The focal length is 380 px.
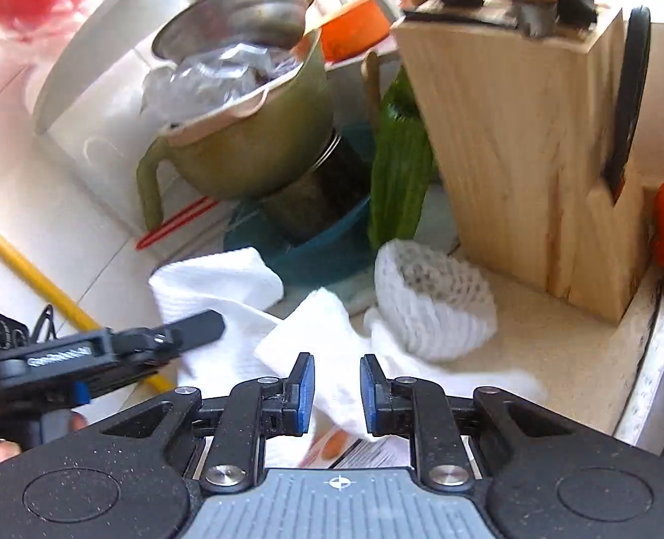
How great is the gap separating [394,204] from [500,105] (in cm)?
13.2

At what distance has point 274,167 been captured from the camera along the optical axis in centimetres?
31.3

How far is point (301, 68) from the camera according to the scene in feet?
0.878

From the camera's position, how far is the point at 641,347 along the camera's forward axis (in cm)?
18.1

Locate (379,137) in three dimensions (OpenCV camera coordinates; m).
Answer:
(0.035, -0.099, 0.271)

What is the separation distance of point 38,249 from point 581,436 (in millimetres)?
466

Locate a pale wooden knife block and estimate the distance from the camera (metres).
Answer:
(518, 146), 0.174 metres

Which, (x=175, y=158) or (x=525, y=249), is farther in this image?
(x=175, y=158)

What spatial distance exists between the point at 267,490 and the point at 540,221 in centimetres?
21.3

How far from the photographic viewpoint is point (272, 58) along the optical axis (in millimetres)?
280

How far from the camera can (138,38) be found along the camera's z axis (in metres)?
0.289

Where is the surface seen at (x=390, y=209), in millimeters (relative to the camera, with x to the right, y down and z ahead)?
(45, -47, 290)

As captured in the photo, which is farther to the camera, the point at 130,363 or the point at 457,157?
the point at 457,157

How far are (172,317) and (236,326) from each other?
4.0 cm

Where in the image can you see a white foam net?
(435,299)

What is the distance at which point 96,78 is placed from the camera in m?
0.308

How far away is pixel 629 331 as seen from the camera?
7.63 inches

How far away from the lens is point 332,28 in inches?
12.82
